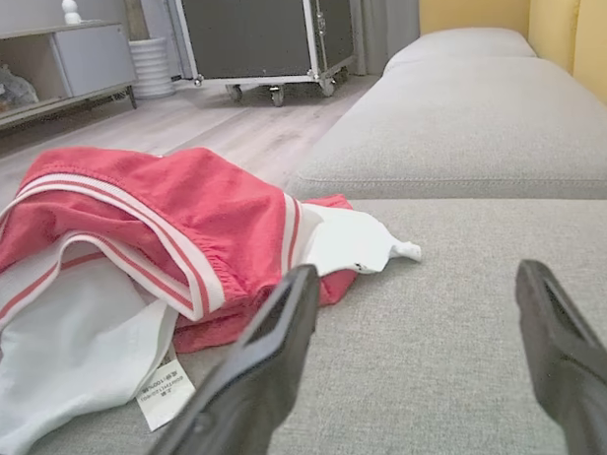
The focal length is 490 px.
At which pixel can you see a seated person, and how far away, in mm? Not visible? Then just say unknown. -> unknown
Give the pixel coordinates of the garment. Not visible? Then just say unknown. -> (115,260)
